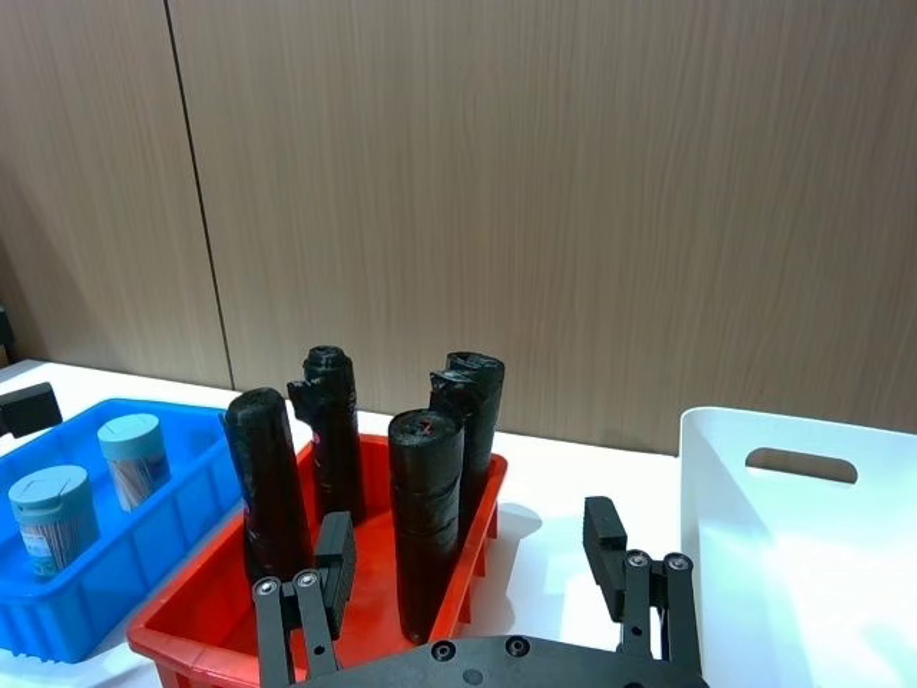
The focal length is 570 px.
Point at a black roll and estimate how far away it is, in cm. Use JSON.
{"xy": [278, 548], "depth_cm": 39.0}
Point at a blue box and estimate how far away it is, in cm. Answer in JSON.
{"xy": [59, 617], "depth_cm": 35.4}
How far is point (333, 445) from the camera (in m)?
0.467
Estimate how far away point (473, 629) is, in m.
0.401
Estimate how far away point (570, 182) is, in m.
0.542
